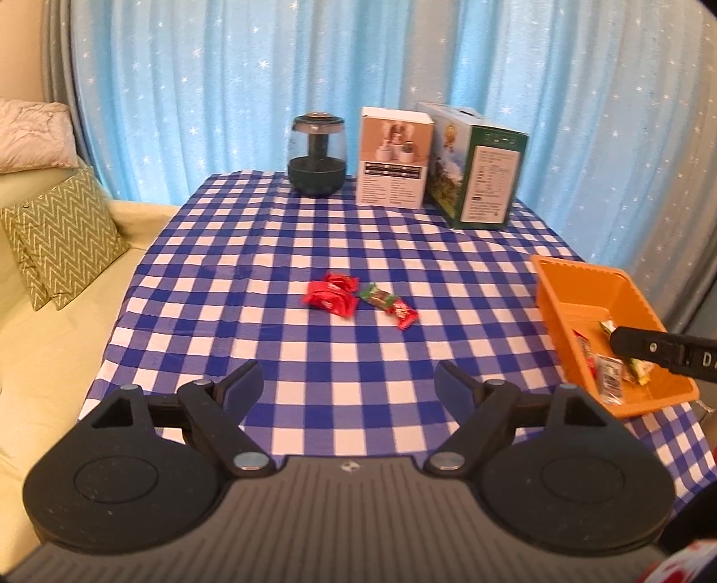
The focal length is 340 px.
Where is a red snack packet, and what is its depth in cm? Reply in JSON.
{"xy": [349, 284], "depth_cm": 44.7}
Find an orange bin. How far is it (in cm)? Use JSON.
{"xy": [578, 294], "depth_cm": 44.4}
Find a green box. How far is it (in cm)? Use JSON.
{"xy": [476, 156], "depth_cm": 51.9}
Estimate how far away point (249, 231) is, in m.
0.549
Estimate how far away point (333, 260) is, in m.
0.497
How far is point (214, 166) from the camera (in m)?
1.006
